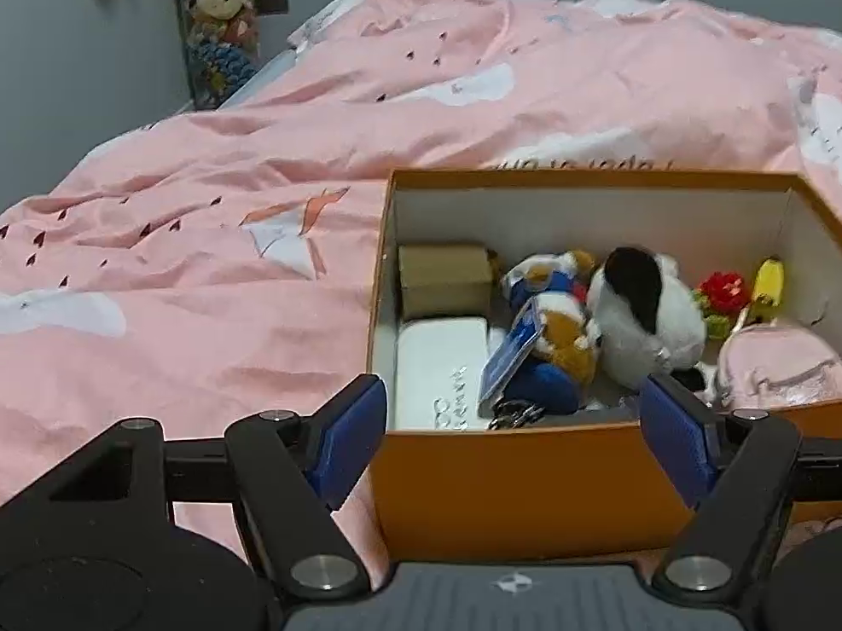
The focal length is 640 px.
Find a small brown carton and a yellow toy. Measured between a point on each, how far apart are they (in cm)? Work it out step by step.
Small brown carton: pixel (443, 275), depth ~ 40.8 cm
Yellow toy: pixel (767, 288), depth ~ 42.6 cm
Difference across the image ~ 22.6 cm
Depth difference = 42.6 - 40.8 = 1.8 cm
Distance = sqrt(difference across the image**2 + depth difference**2) = sqrt(22.6**2 + 1.8**2) = 22.7 cm
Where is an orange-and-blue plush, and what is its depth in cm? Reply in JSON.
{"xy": [554, 339], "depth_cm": 35.4}
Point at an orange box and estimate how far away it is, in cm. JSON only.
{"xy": [511, 484], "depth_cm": 25.8}
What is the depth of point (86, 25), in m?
1.399
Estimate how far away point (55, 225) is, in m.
0.457
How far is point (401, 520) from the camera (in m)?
0.270
